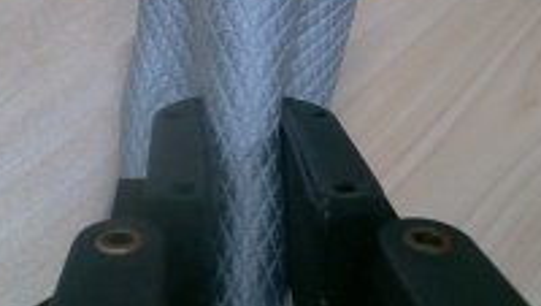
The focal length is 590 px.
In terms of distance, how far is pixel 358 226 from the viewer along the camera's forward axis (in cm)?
7.5

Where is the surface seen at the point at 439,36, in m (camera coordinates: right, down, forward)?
(0.054, -0.038, 0.197)

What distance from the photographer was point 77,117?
149mm

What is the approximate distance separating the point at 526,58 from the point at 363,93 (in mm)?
63

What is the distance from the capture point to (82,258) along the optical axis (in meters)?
0.065

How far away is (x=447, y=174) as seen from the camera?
181 mm

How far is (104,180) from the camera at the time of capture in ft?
0.481

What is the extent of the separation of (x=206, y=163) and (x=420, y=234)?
0.029m

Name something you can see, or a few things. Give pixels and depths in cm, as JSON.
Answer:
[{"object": "cloth", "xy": [247, 1], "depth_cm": 9.3}]

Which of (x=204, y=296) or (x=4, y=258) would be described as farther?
(x=4, y=258)

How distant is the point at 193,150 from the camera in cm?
8.4

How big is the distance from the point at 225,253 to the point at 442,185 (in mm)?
105

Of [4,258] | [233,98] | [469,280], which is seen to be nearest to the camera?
[469,280]

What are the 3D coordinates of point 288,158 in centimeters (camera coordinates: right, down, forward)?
(0.2, 0.1, 9.0)

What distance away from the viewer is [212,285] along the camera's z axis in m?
0.089

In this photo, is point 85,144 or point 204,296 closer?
point 204,296

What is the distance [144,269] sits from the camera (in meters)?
0.065

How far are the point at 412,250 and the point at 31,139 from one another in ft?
0.350
